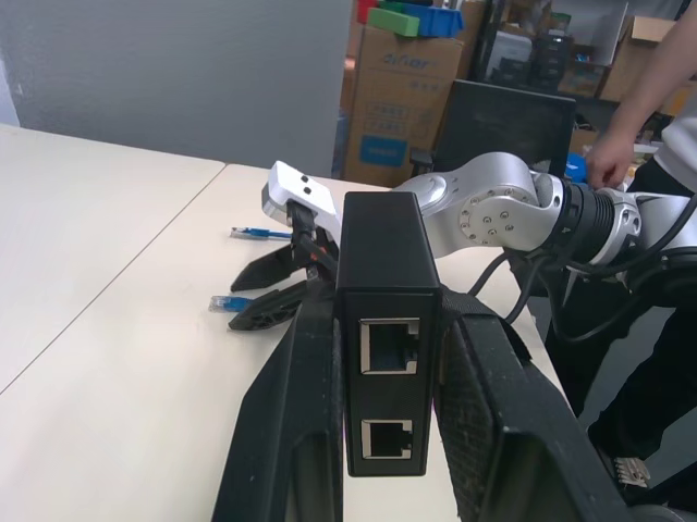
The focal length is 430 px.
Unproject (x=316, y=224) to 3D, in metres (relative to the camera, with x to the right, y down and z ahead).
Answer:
(-0.025, -0.029, 0.329)

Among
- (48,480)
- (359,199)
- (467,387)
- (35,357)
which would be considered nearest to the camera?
(467,387)

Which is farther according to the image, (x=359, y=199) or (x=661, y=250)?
(x=661, y=250)

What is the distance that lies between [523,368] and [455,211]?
0.844 ft

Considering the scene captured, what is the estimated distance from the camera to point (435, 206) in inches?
12.65

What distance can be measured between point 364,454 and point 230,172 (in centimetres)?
61.2

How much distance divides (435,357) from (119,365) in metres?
0.296

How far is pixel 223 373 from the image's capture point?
12.40 inches

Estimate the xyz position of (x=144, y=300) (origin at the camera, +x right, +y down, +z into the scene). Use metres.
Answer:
(-0.177, 0.033, 0.370)

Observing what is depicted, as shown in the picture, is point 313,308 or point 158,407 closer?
point 313,308

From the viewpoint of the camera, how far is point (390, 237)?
99 millimetres

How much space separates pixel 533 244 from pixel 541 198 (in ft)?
0.113

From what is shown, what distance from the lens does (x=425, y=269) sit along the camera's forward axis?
0.086m

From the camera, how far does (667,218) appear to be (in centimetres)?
30.0

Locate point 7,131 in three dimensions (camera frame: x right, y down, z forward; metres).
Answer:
(-0.563, -0.218, 0.699)

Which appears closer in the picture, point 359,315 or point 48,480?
point 359,315

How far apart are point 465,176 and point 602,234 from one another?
0.107 metres

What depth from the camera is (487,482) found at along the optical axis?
0.208 ft

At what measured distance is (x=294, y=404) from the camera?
0.204ft

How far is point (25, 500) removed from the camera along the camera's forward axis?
23.0 centimetres

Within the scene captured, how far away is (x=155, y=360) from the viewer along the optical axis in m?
0.318

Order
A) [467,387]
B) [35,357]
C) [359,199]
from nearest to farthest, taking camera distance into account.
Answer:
[467,387] < [359,199] < [35,357]
